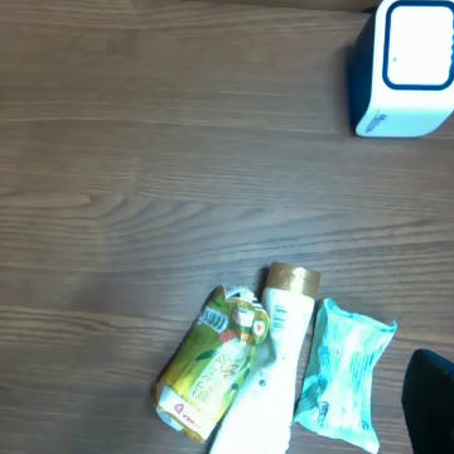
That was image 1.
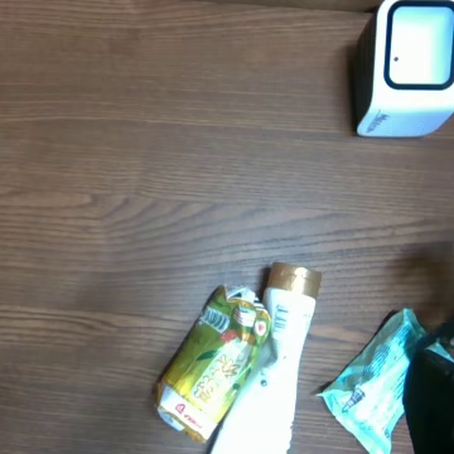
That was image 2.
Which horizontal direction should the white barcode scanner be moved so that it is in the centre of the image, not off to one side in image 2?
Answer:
Left.
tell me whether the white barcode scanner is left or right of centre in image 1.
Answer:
Right.
